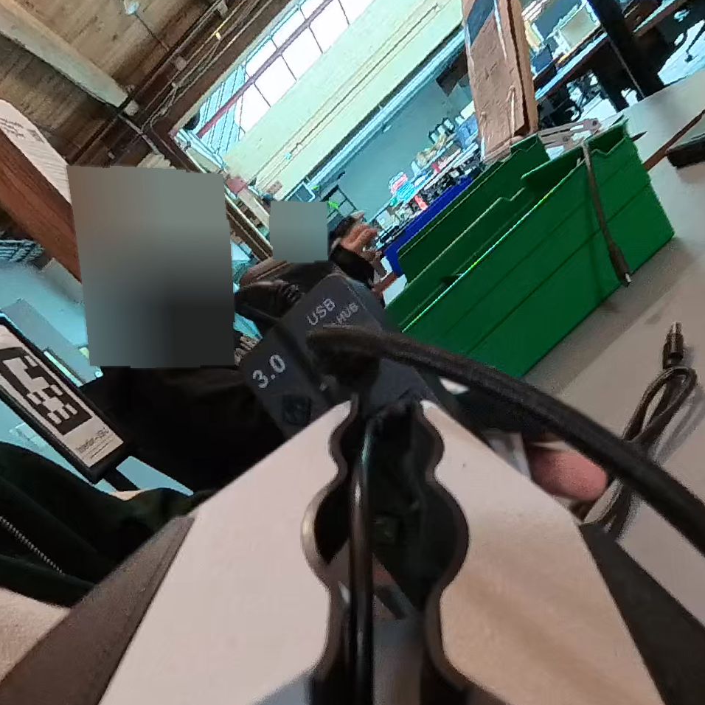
**From the camera's point of view, is the spot at [588, 261] or the spot at [560, 529] farther away?**
The spot at [588, 261].

**Estimate the distance from the camera to the spot at [445, 223].**
37.4in.

**Tell me which of the spot at [20, 369] and the spot at [518, 4] is more distant from the lens.**
The spot at [518, 4].

**How far do you reckon the spot at [20, 369] is from the spot at [445, 223]?**
26.7in.

**What is the depth value of the spot at [358, 442]?**
5.0in.

